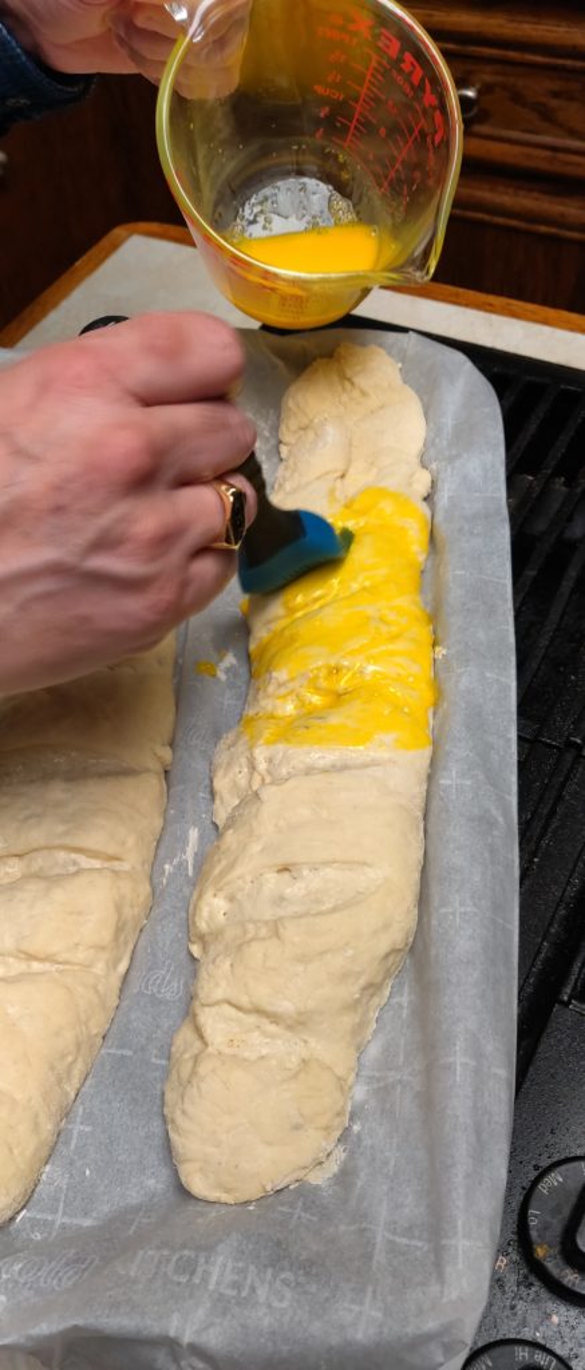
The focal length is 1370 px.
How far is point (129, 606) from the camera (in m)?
0.396
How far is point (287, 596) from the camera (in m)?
0.532
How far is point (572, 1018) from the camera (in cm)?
43.6
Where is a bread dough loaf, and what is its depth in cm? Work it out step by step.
Location: (309, 804)
Edges: (248, 1195), (386, 359)
Size in the image = √((386 - 248)² + (1195 - 359)²) = 847 px
Actual size ≈ 27.9 cm
Distance from the camera = focal length × actual size / size in the image = 1370 × 27.9 / 847 = 45.1 cm
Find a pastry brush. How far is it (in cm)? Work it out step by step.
Location: (273, 530)
Edges: (103, 317), (308, 569)
Size in the image = √((308 - 103)² + (569 - 317)²) = 325 px
Actual size ≈ 12.2 cm
Distance from the camera = focal length × actual size / size in the image = 1370 × 12.2 / 325 = 51.4 cm
